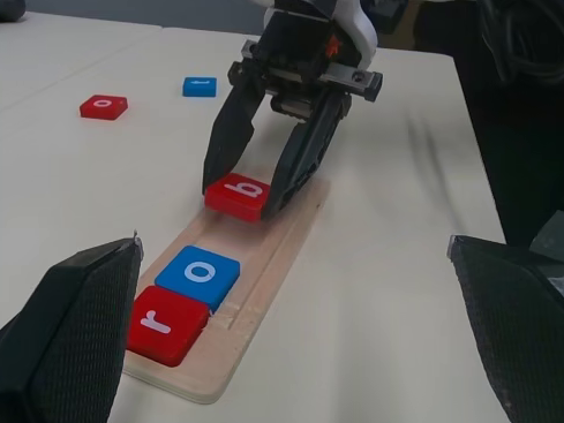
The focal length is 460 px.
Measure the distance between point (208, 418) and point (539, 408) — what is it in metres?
0.132

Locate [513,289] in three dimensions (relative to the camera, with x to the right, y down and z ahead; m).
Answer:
(0.040, 0.013, 0.082)

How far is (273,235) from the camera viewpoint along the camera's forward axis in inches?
10.63

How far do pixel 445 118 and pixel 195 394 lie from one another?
0.365m

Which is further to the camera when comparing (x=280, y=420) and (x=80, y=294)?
(x=280, y=420)

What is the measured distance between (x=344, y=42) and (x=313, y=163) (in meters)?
0.070

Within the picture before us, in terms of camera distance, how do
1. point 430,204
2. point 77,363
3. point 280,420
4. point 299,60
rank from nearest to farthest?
point 77,363 < point 280,420 < point 299,60 < point 430,204

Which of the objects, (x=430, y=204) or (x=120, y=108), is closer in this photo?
(x=430, y=204)

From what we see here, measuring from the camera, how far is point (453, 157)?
1.249ft

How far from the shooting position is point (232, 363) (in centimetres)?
19.5

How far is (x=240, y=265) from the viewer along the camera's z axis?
0.244 metres

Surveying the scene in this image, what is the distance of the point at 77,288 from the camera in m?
0.072

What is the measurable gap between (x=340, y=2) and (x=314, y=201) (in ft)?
0.403

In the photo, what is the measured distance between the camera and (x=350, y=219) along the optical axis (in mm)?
298

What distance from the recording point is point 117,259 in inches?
3.54

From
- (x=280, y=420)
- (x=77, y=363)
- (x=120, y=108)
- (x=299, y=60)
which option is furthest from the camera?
(x=120, y=108)

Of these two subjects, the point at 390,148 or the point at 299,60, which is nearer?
the point at 299,60

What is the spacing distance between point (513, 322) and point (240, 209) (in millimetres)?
185

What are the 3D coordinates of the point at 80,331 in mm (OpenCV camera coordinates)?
(-31, 18, 71)

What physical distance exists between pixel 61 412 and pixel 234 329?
0.478ft

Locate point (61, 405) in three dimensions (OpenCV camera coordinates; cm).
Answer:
(-3.1, 2.7, 6.5)

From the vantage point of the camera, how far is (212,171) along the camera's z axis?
265 mm

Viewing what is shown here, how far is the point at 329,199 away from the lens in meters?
0.315
